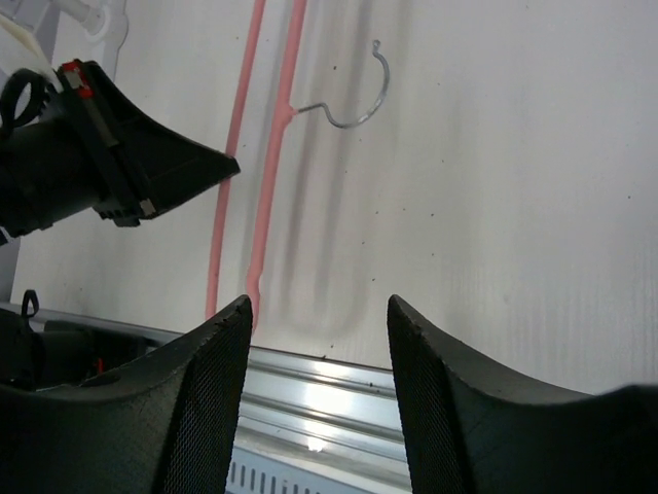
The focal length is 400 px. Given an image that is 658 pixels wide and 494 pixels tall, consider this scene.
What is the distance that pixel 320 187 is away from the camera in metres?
0.367

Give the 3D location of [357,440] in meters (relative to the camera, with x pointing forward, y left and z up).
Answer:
(0.313, -0.022, -0.149)

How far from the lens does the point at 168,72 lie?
509mm

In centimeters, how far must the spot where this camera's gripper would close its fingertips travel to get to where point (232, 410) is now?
4.8

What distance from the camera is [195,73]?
0.480 metres

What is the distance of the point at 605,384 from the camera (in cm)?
24.2

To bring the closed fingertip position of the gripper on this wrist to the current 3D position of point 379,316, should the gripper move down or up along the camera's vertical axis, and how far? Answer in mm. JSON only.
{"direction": "down", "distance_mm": 32}

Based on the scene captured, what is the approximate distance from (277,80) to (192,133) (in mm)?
124

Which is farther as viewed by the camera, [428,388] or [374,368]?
[374,368]

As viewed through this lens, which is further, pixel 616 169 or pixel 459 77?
pixel 459 77

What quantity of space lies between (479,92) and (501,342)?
0.188 m

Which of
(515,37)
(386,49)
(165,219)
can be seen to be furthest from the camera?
(165,219)

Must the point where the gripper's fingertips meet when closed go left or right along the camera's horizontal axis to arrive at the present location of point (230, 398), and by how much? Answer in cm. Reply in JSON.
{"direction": "left", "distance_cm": 2.4}

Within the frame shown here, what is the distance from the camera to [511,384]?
75 millimetres

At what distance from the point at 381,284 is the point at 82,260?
43.5 centimetres

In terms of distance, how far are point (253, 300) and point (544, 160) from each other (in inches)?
10.62

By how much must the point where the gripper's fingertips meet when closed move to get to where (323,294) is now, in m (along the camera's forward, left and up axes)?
(0.199, 0.001, -0.018)

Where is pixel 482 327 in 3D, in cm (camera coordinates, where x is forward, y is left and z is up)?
(28.2, -10.8, -5.4)

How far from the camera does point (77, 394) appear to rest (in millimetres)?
65

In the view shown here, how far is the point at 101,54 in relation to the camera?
22.07 inches

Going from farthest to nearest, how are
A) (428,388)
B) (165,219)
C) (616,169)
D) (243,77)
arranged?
(165,219) → (243,77) → (616,169) → (428,388)

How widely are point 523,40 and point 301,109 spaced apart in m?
0.196

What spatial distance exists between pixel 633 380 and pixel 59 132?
370mm

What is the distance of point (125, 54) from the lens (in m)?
0.564

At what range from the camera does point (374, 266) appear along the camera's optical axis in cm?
32.9

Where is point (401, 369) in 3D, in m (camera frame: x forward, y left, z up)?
(0.124, -0.022, -0.037)

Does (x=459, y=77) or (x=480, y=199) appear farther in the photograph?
(x=459, y=77)
